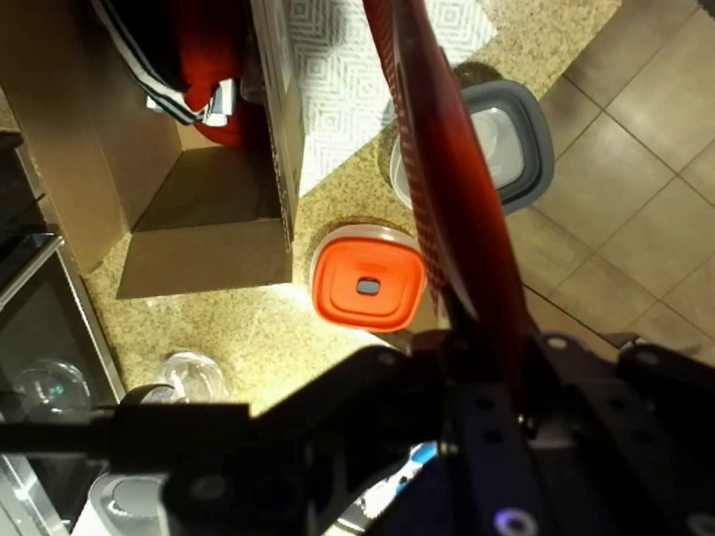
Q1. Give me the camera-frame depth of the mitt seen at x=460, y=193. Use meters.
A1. Approx. 0.139 meters

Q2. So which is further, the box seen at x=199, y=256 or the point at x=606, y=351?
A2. The point at x=606, y=351

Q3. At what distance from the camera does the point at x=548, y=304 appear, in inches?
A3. Approx. 74.3 inches

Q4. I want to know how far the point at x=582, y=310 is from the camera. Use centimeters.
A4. Approx. 191.5 centimeters

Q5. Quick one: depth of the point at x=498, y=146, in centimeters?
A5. Approx. 66.6 centimeters

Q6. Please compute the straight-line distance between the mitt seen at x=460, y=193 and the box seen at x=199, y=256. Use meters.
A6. Approx. 0.427 meters

